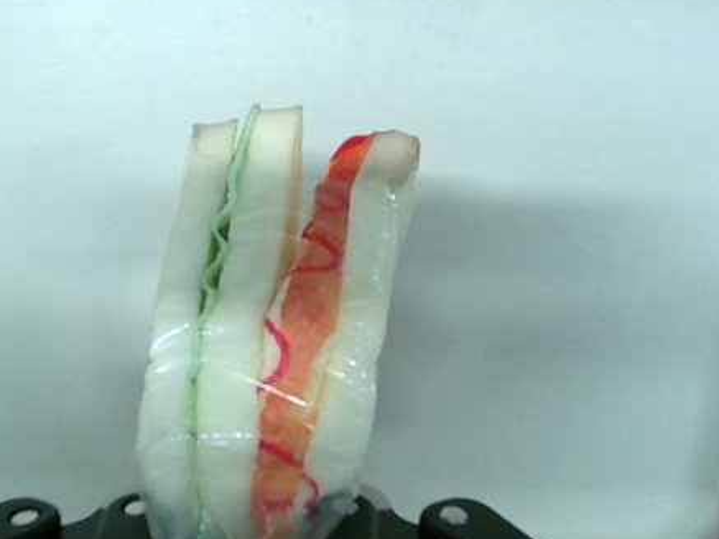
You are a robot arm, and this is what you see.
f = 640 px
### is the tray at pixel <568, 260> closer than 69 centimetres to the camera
Yes.

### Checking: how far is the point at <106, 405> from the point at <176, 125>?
I'd say 12.3 centimetres.

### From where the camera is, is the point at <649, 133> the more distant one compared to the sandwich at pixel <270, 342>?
Yes.

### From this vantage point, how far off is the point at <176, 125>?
24.0 centimetres or so.

